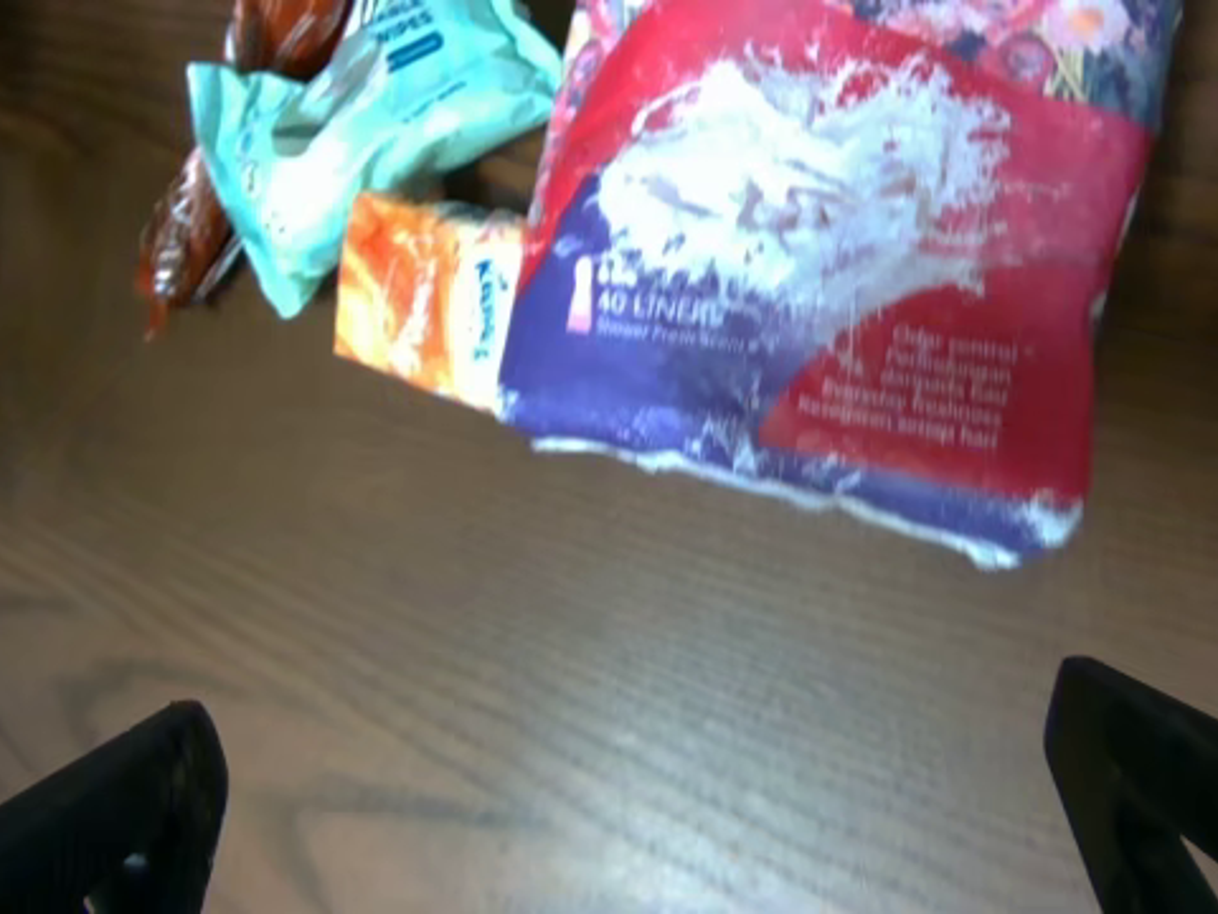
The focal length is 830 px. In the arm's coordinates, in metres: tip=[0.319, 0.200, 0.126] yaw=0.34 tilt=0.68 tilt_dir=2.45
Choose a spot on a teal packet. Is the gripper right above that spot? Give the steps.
Teal packet: pixel (440, 79)
Where the gripper would land: (802, 651)
Gap right in the image ≈ -0.091 m
Gap up in the image ≈ 0.159 m
Image right, in the arm's axes = (cos(yaw), sin(yaw)) = (cos(0.34), sin(0.34)) = (0.943, 0.333)
Image up, in the arm's axes = (-sin(yaw), cos(yaw)) = (-0.333, 0.943)
Move = gap right × image right + gap up × image up = -0.091 × (0.943, 0.333) + 0.159 × (-0.333, 0.943) = (-0.139, 0.120) m
Target = tip + move = (0.319, 0.200) + (-0.139, 0.120) = (0.180, 0.320) m
Distance to move = √((-0.139)² + 0.120²) = 0.184 m
Lined up (within 0.02 m)? 0.184 ≥ 0.02, so no
